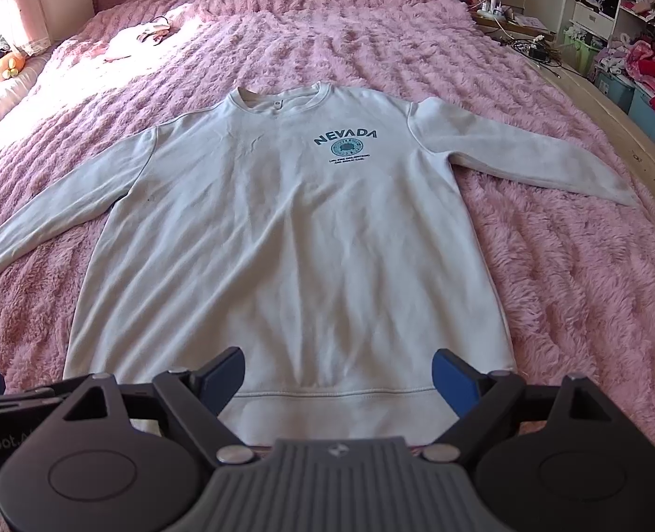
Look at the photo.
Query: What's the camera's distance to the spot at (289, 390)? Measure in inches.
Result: around 11.6 inches
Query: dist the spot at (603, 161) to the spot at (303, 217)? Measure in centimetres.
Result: around 56.8 centimetres
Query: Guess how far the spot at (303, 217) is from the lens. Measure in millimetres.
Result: around 415 millimetres
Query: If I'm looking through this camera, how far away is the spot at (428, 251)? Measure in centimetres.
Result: around 37.3 centimetres
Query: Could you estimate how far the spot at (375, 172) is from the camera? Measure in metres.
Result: around 0.463 metres
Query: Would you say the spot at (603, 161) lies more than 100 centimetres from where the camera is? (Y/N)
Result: N
